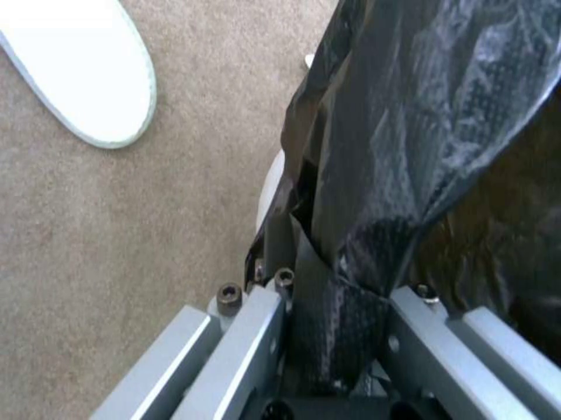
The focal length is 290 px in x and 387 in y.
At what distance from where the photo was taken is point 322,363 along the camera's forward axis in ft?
0.278

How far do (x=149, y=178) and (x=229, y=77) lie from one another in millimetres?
162

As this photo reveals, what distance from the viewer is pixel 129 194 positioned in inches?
13.11

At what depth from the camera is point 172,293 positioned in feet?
1.126

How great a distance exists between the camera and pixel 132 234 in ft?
1.082

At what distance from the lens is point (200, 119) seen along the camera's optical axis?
38.6 cm

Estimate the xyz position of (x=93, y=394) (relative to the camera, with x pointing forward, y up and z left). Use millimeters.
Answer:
(294, -145, 194)

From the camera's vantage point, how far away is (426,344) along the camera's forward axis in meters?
0.071

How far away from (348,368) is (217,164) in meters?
0.335

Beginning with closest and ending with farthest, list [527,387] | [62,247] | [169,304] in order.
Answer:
[527,387]
[62,247]
[169,304]

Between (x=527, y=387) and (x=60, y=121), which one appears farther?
(x=60, y=121)

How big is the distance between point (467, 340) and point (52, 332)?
35.4 cm

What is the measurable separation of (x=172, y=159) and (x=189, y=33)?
5.51 inches

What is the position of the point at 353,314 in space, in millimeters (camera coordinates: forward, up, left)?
(79, -22, -21)

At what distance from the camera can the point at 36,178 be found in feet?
0.956

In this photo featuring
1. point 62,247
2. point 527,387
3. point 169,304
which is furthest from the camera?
point 169,304

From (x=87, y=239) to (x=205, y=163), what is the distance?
151 mm

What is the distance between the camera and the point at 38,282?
0.928 feet

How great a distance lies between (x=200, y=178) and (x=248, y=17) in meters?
0.216

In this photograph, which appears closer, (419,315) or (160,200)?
(419,315)

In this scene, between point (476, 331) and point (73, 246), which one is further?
point (73, 246)

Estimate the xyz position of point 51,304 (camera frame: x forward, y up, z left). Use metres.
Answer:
(0.285, -0.072, 0.232)

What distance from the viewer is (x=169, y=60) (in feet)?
1.228
